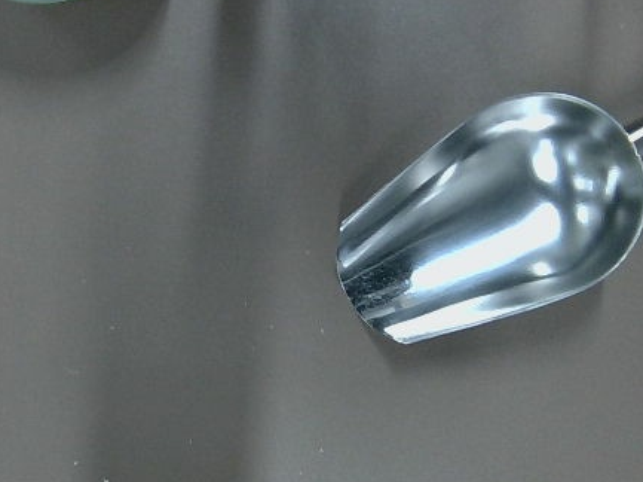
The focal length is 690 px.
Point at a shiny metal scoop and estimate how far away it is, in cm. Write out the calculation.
Position in the image: (517, 213)
Edges: (507, 100), (572, 293)
Apparent size = √((572 - 507)² + (293 - 100)²) = 204 px
Actual size ≈ 9.7 cm
Distance = focal length · actual size / apparent size = 690 · 9.7 / 204 = 32.8 cm
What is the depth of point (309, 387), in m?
0.366
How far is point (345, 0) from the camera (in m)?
0.374
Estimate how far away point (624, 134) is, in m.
0.311
